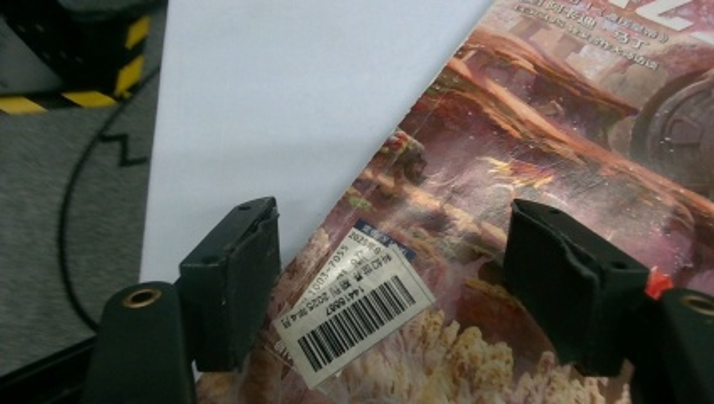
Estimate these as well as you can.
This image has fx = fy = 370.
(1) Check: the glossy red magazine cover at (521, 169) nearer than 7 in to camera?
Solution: yep
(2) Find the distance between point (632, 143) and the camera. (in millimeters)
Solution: about 128 mm
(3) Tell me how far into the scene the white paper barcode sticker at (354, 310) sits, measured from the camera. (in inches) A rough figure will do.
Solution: about 4 in
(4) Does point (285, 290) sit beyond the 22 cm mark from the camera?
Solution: nope
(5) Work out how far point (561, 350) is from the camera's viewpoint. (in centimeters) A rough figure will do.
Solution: about 7 cm
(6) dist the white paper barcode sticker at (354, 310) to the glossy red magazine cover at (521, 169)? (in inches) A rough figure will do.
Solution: about 3 in
